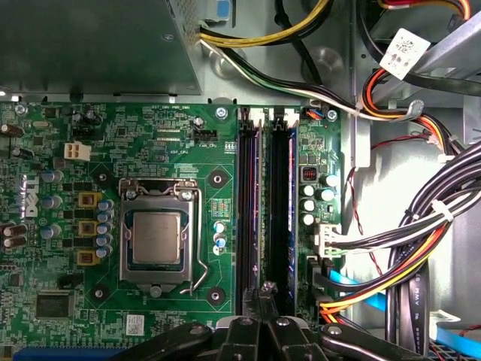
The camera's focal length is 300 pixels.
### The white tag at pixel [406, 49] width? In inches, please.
Roughly 0.5 in.

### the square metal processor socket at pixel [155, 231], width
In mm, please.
Looks like 29 mm.

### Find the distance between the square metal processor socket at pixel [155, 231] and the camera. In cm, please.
Looks like 18.7 cm.

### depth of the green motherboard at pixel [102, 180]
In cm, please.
Roughly 19.3 cm.

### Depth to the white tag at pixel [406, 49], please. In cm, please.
Depth: 12.1 cm.

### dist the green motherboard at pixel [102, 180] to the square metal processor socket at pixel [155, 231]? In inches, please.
roughly 1.9 in

